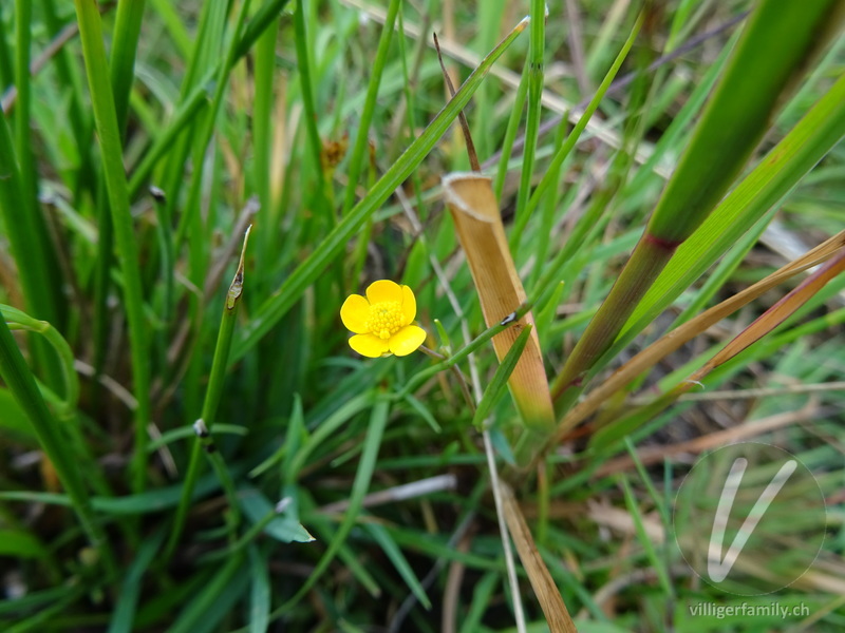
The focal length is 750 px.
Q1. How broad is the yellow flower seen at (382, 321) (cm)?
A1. The yellow flower seen at (382, 321) has a width of 1.4 centimetres.

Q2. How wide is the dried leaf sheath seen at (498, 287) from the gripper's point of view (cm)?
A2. To grasp the dried leaf sheath seen at (498, 287), the gripper must open about 0.6 centimetres.

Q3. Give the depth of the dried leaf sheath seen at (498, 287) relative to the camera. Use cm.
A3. The camera is separated from the dried leaf sheath seen at (498, 287) by 11.2 centimetres.

